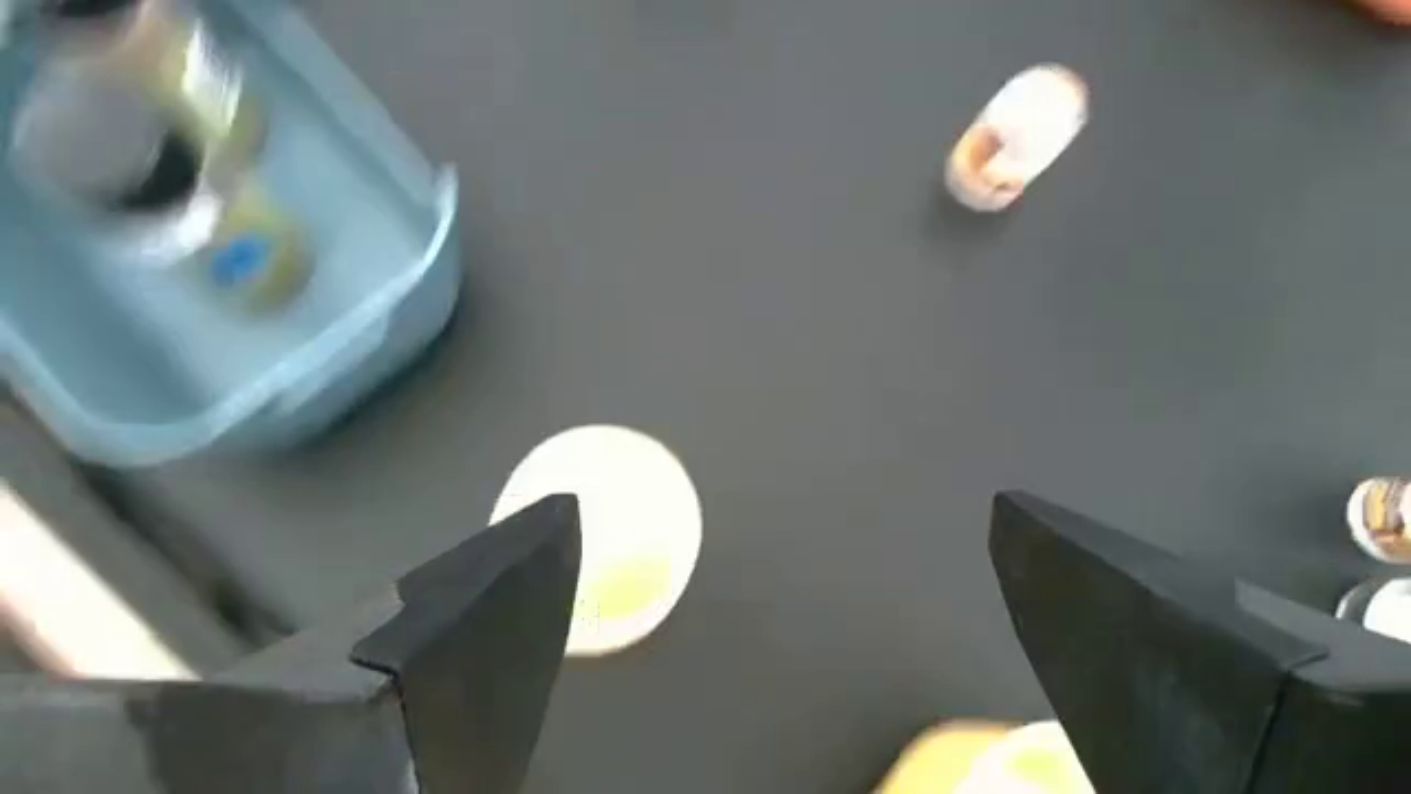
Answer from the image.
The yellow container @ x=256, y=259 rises 3 in from the work surface.
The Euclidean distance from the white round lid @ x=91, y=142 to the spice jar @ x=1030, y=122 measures 14 in.
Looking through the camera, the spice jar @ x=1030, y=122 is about 13 in away.
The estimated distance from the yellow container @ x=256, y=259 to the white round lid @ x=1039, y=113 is 14 in.
